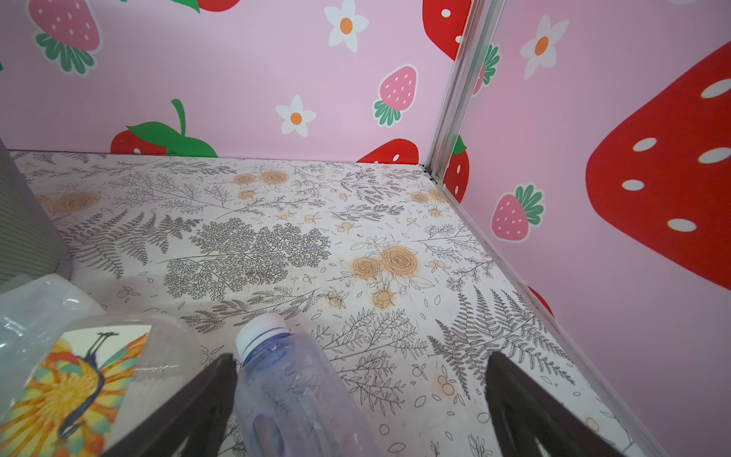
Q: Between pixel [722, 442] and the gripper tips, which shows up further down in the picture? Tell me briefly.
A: In the picture, pixel [722, 442] appears further down.
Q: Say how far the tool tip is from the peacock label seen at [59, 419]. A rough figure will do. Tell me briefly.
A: About 14 centimeters straight-line.
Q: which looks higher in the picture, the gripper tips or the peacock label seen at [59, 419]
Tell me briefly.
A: In the picture, the gripper tips appear higher than the peacock label seen at [59, 419].
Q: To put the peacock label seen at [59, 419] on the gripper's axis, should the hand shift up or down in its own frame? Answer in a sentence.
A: It's down in the gripper's frame.
